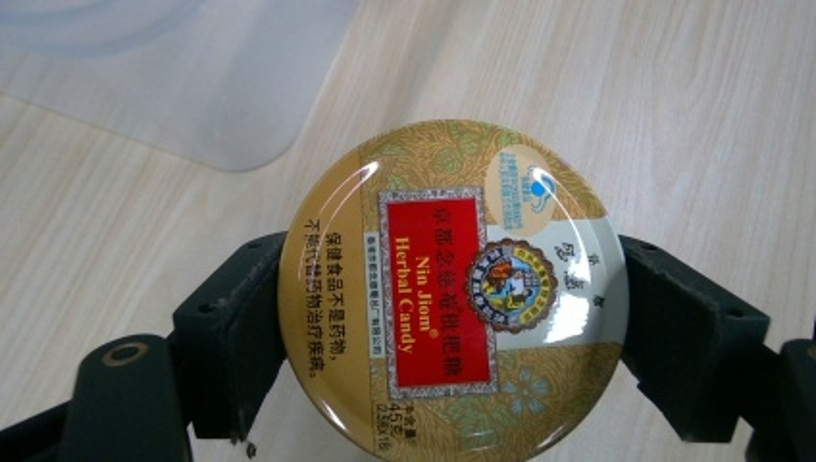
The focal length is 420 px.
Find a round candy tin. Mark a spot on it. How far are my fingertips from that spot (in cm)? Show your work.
Where the fingertips would meet: pixel (443, 259), depth ≈ 11.4 cm
Round candy tin: pixel (455, 295), depth ≈ 7.6 cm
Forward = object depth − fingertip depth = 7.6 − 11.4 = -3.8 cm
Right of the fingertips ≈ -0.1 cm
Down from the fingertips ≈ 0.4 cm
Total distance = √(forward² + right² + down²) = √((-3.8)² + (-0.1)² + 0.4²) = 3.8 cm
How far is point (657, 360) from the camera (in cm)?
7.7
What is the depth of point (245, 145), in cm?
18.8
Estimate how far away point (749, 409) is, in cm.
6.5
